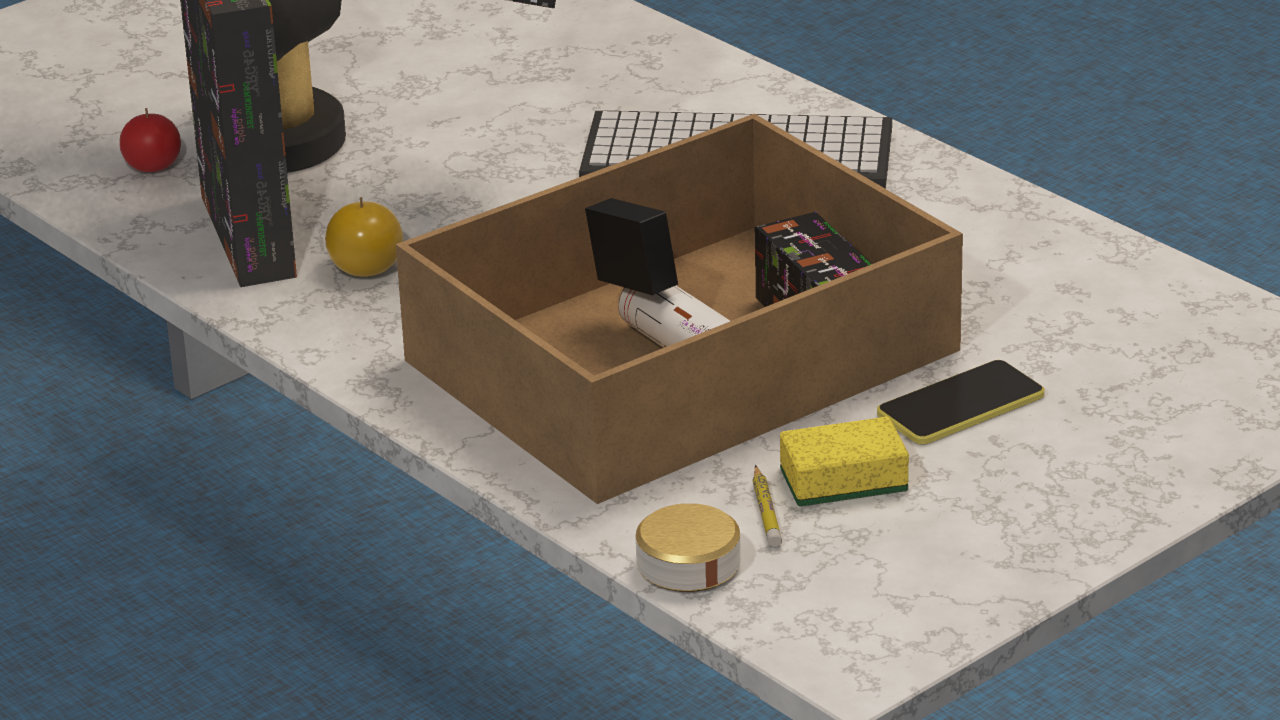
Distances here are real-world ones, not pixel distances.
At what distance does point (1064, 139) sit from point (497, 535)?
135.4 centimetres

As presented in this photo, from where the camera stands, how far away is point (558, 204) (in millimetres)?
3120

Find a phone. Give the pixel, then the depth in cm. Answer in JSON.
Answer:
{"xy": [961, 401], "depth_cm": 299.3}

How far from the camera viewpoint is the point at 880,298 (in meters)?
2.991

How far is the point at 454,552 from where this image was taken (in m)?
4.405

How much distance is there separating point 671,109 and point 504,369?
64.0cm

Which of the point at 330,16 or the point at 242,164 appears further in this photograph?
the point at 330,16

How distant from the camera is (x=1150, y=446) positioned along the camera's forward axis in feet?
9.636

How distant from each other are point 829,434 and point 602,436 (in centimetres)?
19.5

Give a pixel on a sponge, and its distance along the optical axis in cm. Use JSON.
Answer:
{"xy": [844, 461], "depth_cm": 286.1}

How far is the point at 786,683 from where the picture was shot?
8.736 feet

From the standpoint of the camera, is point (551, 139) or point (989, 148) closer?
point (551, 139)

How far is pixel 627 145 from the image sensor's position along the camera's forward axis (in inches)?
134.09

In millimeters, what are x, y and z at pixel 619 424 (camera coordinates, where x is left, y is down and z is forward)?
(17, 54, 2863)

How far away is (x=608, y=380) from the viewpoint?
283.5 centimetres

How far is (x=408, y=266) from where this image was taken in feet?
9.936

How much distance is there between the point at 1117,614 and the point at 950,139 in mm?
1283

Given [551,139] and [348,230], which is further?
[551,139]

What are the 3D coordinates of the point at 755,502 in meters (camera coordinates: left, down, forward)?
(-0.097, 0.119, 2.881)
